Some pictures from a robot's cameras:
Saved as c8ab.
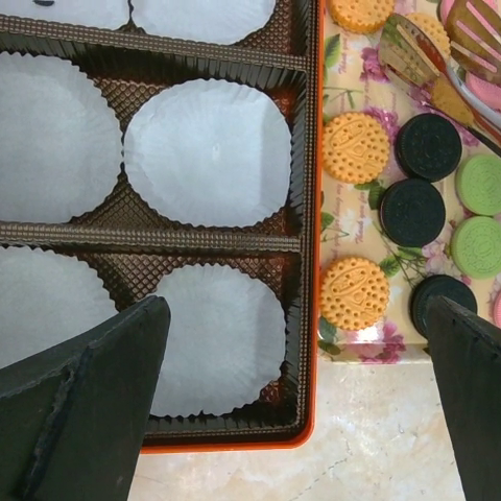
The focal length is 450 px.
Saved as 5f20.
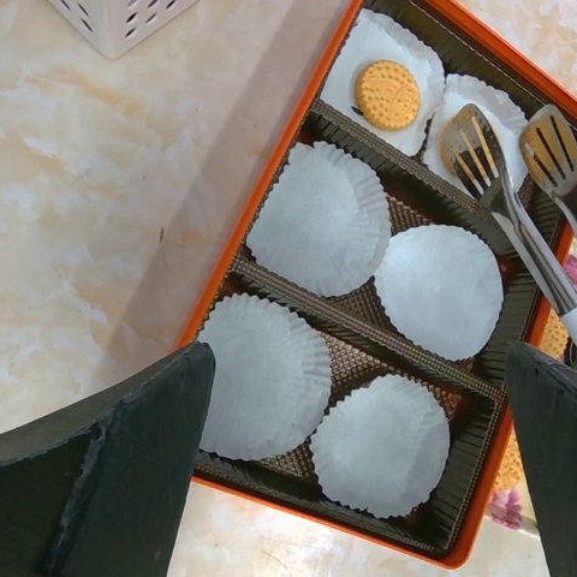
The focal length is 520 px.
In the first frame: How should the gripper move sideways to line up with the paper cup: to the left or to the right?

left

